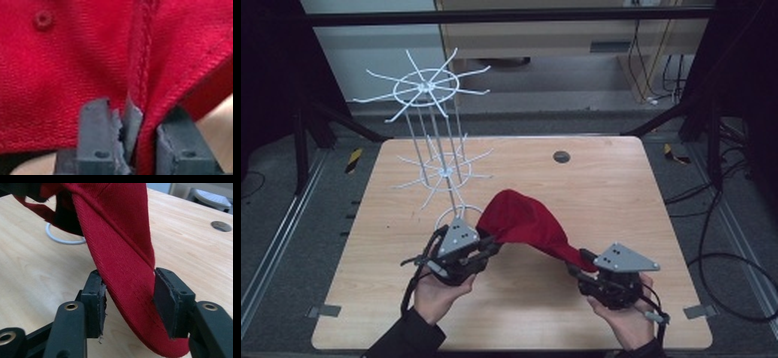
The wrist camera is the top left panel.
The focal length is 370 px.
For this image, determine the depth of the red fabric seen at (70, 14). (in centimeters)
12.1 cm
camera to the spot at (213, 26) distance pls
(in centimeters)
9.4 cm
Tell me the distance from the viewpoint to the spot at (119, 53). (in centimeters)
11.6 cm
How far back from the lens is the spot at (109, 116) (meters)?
0.101 m
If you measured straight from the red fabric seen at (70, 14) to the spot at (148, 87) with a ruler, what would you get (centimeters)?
4.1 cm
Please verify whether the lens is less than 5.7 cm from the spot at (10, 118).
no
